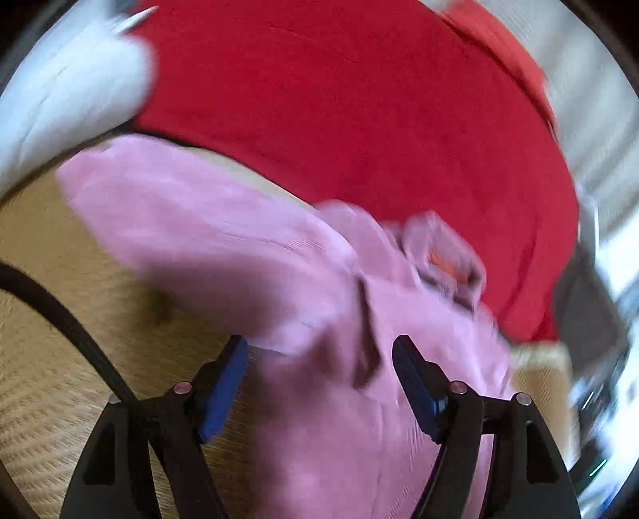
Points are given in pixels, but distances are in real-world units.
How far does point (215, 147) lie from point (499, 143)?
48.2 cm

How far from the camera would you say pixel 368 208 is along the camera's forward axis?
34.8cm

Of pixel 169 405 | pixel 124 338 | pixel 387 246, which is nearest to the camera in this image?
pixel 169 405

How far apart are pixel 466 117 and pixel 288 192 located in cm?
33.4

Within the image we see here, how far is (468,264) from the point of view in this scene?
345mm

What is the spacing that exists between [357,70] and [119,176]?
1.131 feet

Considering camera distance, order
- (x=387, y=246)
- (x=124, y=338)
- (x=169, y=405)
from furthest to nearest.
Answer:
(x=387, y=246) > (x=124, y=338) > (x=169, y=405)

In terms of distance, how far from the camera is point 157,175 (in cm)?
18.0

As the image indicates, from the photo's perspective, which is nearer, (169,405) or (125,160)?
(169,405)

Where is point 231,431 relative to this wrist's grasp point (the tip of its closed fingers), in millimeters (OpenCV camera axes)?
(-57, 72, -1)

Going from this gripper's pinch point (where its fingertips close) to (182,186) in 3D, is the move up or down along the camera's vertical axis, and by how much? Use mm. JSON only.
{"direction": "up", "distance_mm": 110}

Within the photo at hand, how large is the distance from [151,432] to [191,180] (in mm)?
212

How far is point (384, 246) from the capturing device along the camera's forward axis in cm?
28.1

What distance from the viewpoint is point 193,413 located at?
0.07 m

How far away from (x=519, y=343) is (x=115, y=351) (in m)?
0.80

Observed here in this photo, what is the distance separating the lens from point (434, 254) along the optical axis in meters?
0.33

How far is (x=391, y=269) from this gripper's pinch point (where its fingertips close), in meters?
0.17

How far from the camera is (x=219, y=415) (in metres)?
0.07

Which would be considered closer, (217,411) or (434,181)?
(217,411)

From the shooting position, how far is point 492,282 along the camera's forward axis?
40.8 cm

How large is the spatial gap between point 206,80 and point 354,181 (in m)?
0.28

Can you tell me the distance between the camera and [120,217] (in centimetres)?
14.3

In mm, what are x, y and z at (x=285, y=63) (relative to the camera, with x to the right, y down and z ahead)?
(-50, -310, 267)

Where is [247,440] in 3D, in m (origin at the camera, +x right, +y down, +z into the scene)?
(-0.046, 0.111, 0.126)

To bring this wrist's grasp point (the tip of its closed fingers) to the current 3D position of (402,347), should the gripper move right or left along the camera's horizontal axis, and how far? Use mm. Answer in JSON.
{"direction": "right", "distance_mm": 39}

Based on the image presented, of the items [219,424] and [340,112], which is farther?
[340,112]

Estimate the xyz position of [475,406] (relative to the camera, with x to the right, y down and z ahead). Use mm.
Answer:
(53, 46, 61)
